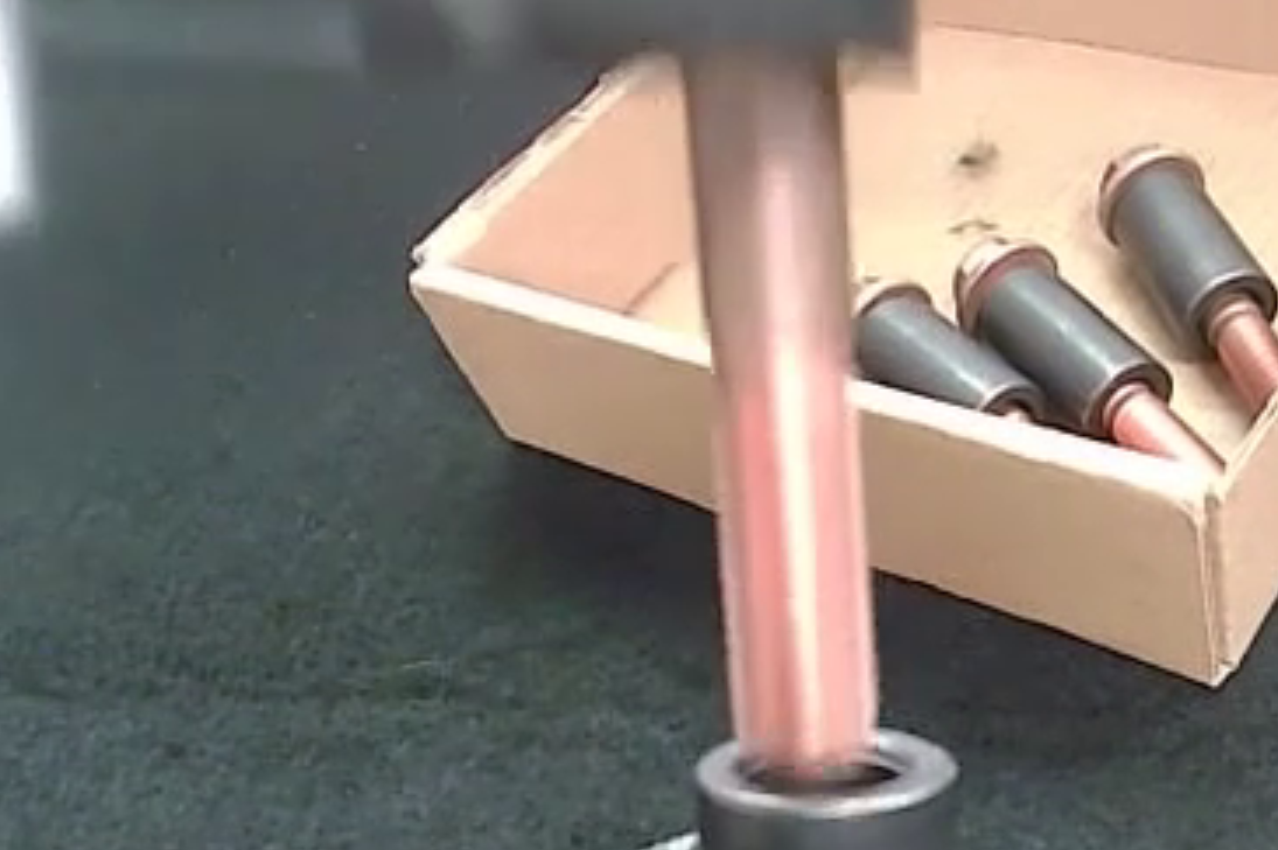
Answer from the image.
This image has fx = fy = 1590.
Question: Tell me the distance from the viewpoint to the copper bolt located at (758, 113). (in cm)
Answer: 10.7 centimeters or so.

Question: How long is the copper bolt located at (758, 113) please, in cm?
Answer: Probably 4.9 centimeters.

